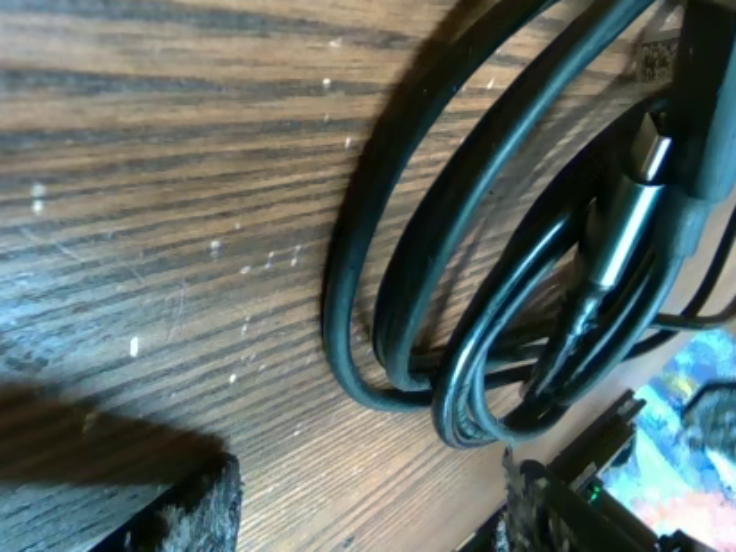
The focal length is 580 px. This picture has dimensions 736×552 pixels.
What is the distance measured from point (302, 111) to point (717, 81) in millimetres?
53

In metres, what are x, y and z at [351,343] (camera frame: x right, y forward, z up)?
(-0.003, 0.099, -0.012)

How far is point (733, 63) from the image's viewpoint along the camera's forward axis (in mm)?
70

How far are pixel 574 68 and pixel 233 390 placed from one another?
63 mm

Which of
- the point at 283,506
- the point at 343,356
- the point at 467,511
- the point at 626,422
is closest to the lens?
the point at 343,356

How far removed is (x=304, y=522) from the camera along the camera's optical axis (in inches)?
5.40

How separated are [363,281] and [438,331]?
0.038 m

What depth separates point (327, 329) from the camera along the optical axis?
89 mm

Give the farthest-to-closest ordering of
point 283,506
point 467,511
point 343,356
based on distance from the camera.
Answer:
point 467,511 → point 283,506 → point 343,356

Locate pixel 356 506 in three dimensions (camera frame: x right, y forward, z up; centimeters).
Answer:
(-0.3, 15.8, -6.3)

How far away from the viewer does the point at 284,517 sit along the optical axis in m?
0.127

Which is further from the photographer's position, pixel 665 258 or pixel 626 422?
pixel 626 422

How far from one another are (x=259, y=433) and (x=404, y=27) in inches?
2.61

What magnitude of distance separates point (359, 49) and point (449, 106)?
0.020 m

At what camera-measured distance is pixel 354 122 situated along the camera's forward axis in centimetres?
6.7

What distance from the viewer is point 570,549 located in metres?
0.064

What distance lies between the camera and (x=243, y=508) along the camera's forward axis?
0.358 ft

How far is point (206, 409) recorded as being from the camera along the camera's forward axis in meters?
0.082

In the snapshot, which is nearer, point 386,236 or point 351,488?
point 386,236

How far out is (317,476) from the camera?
0.125m

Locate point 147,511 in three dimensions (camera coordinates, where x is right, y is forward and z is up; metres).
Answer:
(-0.027, 0.072, -0.029)

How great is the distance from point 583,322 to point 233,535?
2.86 inches

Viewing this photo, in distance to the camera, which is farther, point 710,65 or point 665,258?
point 665,258
